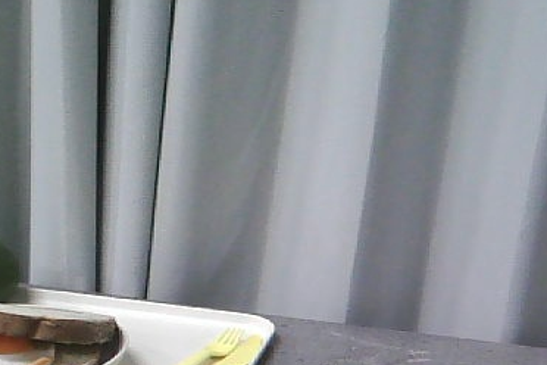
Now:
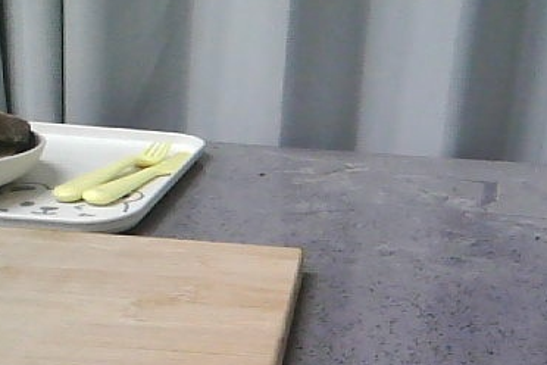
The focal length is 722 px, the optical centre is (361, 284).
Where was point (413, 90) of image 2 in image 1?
[478, 277]
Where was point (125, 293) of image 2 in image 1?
out of view
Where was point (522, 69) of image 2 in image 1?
out of view
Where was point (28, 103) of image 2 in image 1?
[116, 274]
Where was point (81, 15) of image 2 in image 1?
[172, 200]
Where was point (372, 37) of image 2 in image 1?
[440, 226]
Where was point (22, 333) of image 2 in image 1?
out of view
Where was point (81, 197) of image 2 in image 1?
out of view
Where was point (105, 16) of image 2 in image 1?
[193, 201]
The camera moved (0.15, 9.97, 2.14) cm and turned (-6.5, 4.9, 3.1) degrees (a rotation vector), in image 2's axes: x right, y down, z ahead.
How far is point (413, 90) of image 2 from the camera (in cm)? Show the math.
Match in image 1: (478, 277)
Lens distortion: small
Without the rotation = (478, 277) rotated by (6.5, -4.9, -3.1) degrees = (413, 190)
Parallax in y = 190 − 90 = 100 px
Pixels from centre = 190 − 284 = -94 px
Depth = (focal length × move down − pixels from centre × move ahead) ÷ parallax = (722 × 9.97 − (-94) × 2.14) ÷ 100 = (7198.34 − (-201.16)) ÷ 100 = 7399.5 ÷ 100 = 74.0 cm
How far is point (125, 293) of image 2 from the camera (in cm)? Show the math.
Match in image 1: out of view, so can't triangulate
Depth by eye ≈ 35.3 cm
